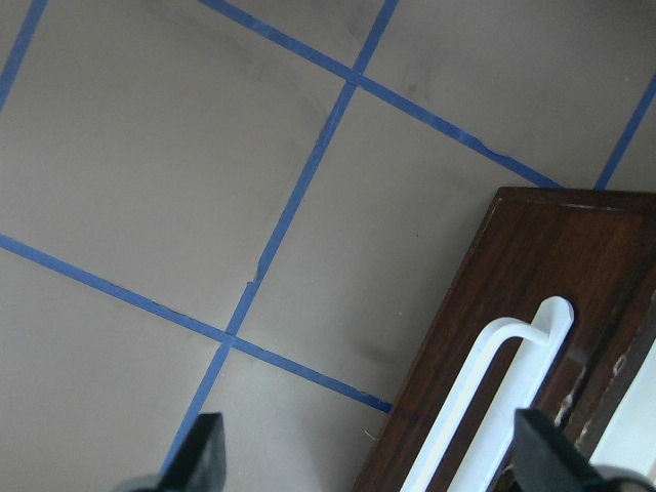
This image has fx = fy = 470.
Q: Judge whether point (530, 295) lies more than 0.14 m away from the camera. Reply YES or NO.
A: YES
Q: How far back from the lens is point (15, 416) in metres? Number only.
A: 0.399
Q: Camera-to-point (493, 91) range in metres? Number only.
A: 0.401
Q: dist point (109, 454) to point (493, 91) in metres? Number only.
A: 0.457
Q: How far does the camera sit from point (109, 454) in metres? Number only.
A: 0.412
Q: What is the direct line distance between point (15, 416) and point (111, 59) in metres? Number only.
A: 0.308
